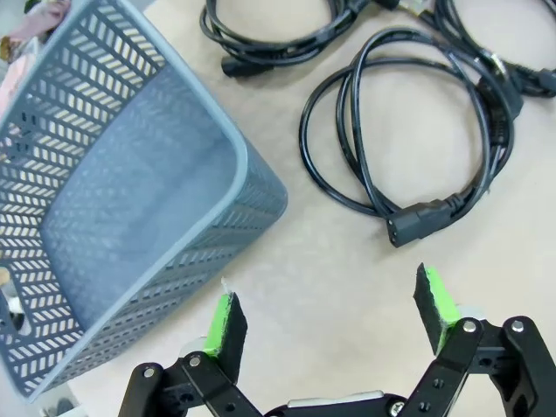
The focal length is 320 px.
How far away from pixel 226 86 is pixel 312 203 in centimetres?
13.7

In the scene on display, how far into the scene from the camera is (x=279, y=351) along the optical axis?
25.0 centimetres

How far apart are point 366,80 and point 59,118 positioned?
0.294 meters

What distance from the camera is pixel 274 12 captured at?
0.905ft

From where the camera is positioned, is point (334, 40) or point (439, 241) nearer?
point (439, 241)

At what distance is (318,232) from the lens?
9.83 inches

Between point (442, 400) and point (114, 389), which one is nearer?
point (442, 400)

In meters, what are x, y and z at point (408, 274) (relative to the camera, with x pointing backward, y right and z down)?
(-0.229, 0.101, 0.051)

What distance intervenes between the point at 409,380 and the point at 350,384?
0.050 metres

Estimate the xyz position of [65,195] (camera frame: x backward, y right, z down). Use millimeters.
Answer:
(-327, -259, -17)

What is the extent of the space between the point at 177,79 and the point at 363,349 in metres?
0.302

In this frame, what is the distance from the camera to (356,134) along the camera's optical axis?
0.226m

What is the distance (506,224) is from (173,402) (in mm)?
256

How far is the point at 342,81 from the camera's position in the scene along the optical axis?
0.254 metres

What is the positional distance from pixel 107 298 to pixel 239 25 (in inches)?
12.47

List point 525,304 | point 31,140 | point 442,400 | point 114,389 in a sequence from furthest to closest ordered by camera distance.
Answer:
point 114,389 → point 31,140 → point 525,304 → point 442,400

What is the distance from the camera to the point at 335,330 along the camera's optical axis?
0.786ft

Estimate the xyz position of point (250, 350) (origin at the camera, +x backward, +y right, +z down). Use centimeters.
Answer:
(-25.6, -2.4, 12.3)

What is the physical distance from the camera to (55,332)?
0.881ft

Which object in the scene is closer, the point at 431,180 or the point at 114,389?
the point at 431,180

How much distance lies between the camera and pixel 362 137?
0.246 metres

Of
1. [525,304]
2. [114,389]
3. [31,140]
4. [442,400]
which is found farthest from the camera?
[114,389]

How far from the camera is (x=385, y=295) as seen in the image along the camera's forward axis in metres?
0.232
